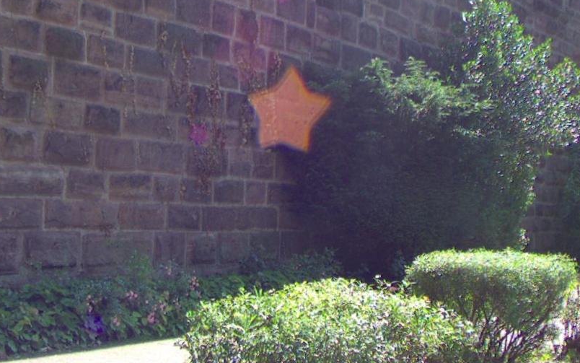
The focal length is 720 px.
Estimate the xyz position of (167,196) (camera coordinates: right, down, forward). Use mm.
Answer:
(-1643, 189, 9501)

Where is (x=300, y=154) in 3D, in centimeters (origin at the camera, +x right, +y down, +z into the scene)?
(13, -39, 1152)

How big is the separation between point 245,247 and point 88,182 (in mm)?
3094

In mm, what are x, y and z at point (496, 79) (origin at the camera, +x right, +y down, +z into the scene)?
(3337, -1617, 13002)

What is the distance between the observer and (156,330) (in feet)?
24.1

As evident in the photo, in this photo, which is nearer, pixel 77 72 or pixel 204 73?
pixel 77 72

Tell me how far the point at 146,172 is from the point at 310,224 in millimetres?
3617

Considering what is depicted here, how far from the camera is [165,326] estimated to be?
24.2 ft

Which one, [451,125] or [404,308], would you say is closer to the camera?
[404,308]

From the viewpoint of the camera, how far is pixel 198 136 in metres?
10.0

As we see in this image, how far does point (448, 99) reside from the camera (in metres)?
11.2

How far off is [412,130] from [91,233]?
5.49 metres

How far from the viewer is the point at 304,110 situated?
1183cm

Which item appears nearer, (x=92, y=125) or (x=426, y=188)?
(x=92, y=125)

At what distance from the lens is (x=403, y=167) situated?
11.7m

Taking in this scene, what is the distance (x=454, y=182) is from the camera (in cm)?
1237

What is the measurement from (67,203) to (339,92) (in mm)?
4528

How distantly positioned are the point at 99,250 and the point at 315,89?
14.1ft

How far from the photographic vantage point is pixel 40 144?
7.96 metres

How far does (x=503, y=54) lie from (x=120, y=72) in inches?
291

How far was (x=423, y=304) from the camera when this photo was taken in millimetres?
4370

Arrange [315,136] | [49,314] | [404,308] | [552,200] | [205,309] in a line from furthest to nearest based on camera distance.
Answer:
[552,200] > [315,136] > [205,309] > [49,314] > [404,308]

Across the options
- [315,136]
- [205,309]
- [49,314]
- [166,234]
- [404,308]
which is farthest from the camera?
[315,136]
